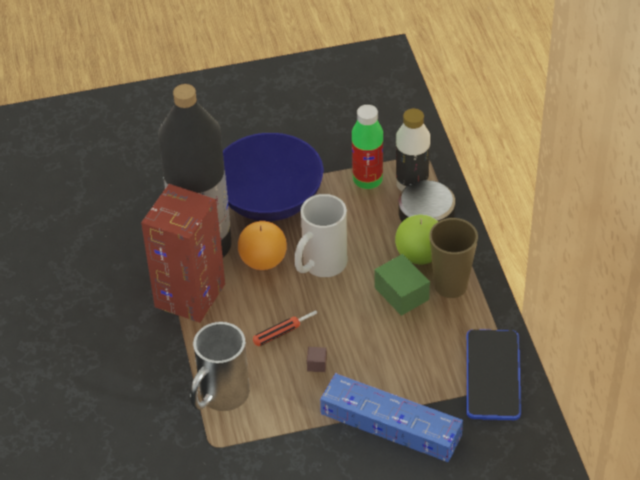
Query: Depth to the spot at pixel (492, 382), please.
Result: The depth is 7.4 feet.
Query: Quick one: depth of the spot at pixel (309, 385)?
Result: I'd say 7.5 feet.
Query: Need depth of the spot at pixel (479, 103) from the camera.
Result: Close to 12.8 feet.
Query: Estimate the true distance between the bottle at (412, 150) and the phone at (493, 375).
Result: Around 1.2 feet.
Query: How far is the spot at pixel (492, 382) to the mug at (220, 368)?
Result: About 1.3 feet apart.
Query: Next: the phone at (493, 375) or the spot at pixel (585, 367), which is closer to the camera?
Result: The phone at (493, 375) is closer.
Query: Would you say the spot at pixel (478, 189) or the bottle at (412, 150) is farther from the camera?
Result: The spot at pixel (478, 189) is further.
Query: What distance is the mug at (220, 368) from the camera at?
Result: Its depth is about 7.2 feet.
